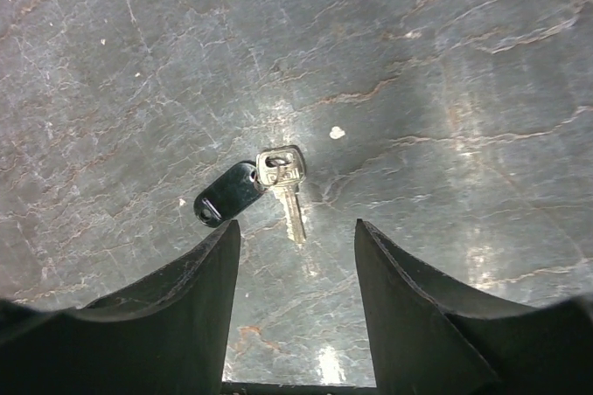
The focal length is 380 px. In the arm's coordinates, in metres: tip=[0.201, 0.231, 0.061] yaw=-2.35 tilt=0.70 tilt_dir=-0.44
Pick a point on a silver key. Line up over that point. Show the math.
Silver key: pixel (287, 195)
Going straight down, the gripper lands at: (322, 198)
Error right in the picture ≈ -0.018 m
Error up in the picture ≈ 0.002 m
Picture right, in the arm's axes = (cos(yaw), sin(yaw)) = (cos(-2.35), sin(-2.35)) = (-0.703, -0.711)
Picture up, in the arm's axes = (-sin(yaw), cos(yaw)) = (0.711, -0.703)
Move = error right * picture right + error up * picture up = -0.018 * (-0.703, -0.711) + 0.002 * (0.711, -0.703) = (0.014, 0.011) m
New position = tip + move = (0.201, 0.231) + (0.014, 0.011) = (0.215, 0.242) m
Distance to move = sqrt(0.014^2 + 0.011^2) = 0.018 m
Already lined up (within 0.02 m)? 0.018 < 0.02, so yes
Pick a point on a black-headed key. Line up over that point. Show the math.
Black-headed key: pixel (226, 195)
Going straight down, the gripper lands at: (322, 198)
Error right in the picture ≈ -0.054 m
Error up in the picture ≈ -0.001 m
Picture right, in the arm's axes = (cos(yaw), sin(yaw)) = (cos(-2.35), sin(-2.35)) = (-0.703, -0.711)
Picture up, in the arm's axes = (-sin(yaw), cos(yaw)) = (0.711, -0.703)
Move = error right * picture right + error up * picture up = -0.054 * (-0.703, -0.711) + (-0.001) * (0.711, -0.703) = (0.037, 0.039) m
New position = tip + move = (0.201, 0.231) + (0.037, 0.039) = (0.238, 0.270) m
Distance to move = sqrt(0.037^2 + 0.039^2) = 0.054 m
Already lined up (within 0.02 m)? 0.054 >= 0.02, so no
